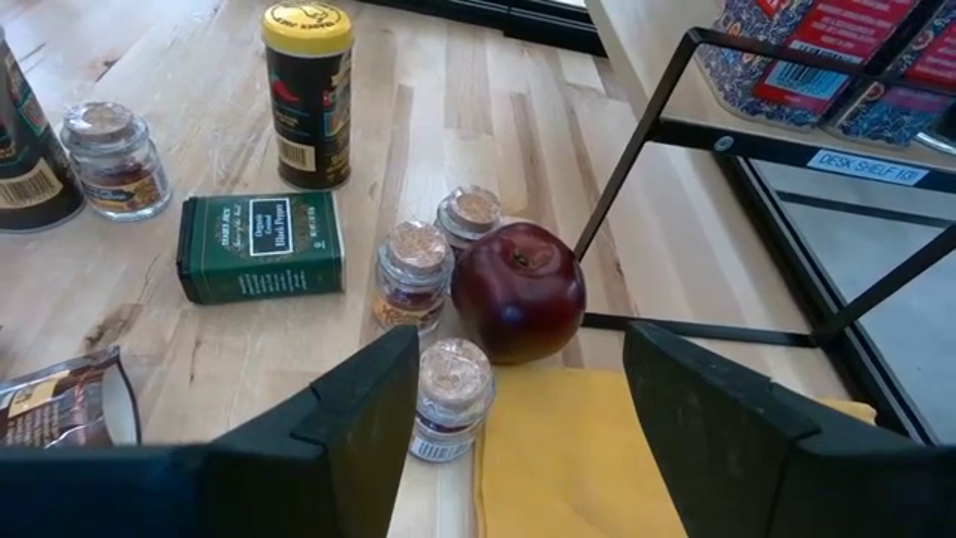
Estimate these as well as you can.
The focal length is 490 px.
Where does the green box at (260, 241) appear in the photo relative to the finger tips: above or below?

Above

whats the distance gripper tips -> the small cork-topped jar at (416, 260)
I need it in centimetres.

About 13.4 cm

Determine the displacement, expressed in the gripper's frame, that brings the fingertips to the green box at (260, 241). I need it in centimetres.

Left by 12.5 cm / down by 2.2 cm / forward by 14.8 cm

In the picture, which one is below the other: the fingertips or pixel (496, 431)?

Pixel (496, 431)

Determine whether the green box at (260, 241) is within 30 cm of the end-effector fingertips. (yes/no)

Yes

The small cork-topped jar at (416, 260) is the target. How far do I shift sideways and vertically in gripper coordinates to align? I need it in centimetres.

Left by 4.0 cm / down by 2.5 cm

